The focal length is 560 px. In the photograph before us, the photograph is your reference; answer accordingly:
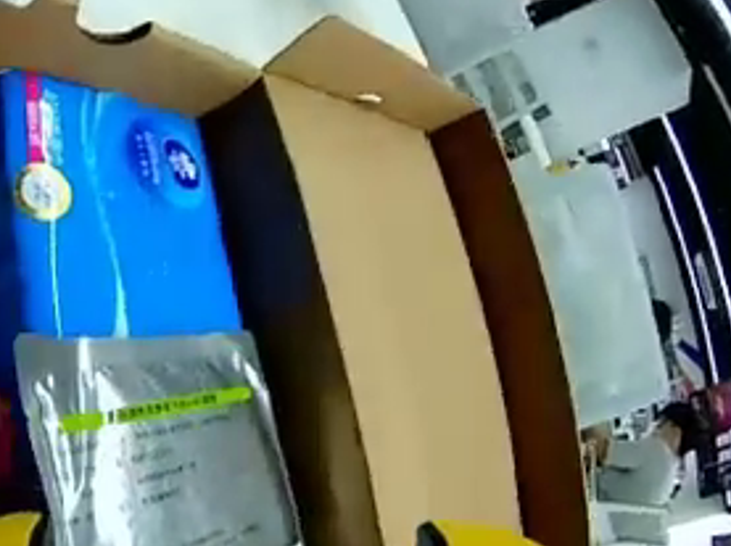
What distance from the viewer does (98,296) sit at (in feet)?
0.495

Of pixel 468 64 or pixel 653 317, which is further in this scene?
pixel 468 64

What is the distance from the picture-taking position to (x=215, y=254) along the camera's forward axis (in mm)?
207

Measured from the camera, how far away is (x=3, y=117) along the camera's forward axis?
143 mm

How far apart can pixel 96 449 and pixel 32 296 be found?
0.046m

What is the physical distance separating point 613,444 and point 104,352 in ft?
8.151

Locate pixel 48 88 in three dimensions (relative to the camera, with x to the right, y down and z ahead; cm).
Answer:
(-10.2, -6.3, 15.6)

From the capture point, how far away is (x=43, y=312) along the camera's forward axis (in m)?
0.134

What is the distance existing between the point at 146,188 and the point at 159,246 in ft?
0.071

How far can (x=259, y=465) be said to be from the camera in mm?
186

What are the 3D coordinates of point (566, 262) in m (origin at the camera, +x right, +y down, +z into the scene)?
(0.373, -0.019, 0.982)

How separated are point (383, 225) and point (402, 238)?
0.052ft

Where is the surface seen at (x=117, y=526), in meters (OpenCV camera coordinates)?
(-0.062, 0.068, 0.126)

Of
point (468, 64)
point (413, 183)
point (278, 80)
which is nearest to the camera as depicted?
point (278, 80)

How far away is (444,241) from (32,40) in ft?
0.751

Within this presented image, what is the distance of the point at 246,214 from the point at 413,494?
0.430 feet

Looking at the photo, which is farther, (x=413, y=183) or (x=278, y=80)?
(x=413, y=183)

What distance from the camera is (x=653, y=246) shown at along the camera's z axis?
4841 mm

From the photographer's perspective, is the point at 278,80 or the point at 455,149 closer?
the point at 278,80

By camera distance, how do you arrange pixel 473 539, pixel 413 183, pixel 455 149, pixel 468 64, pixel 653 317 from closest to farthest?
pixel 473 539 < pixel 413 183 < pixel 455 149 < pixel 653 317 < pixel 468 64

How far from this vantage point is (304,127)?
0.762 ft

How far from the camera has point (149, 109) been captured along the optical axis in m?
0.199

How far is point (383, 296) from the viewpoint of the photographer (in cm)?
23.8
